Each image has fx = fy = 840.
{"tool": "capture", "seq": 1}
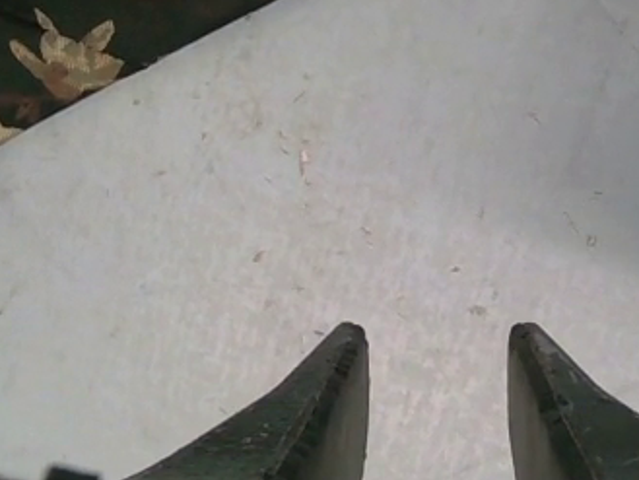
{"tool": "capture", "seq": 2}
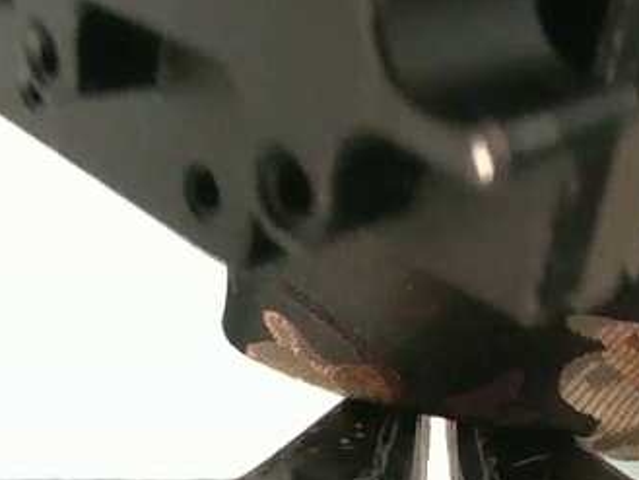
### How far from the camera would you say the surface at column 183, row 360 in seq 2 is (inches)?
About 7.6 inches.

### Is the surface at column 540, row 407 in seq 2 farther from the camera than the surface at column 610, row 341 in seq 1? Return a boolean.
False

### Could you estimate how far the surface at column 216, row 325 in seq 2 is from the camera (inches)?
About 7.4 inches.

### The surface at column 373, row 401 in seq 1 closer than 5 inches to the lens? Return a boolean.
False

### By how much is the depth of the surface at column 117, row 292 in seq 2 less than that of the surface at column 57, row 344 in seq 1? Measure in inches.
2.2 inches.

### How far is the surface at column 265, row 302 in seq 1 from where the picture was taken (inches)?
About 9.0 inches.

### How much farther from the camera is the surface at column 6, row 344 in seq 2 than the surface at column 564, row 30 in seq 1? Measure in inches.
1.9 inches.

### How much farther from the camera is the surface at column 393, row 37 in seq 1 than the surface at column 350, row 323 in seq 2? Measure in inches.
3.5 inches.

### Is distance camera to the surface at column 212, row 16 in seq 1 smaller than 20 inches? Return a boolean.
True

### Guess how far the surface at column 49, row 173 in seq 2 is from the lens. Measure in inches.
About 8.5 inches.

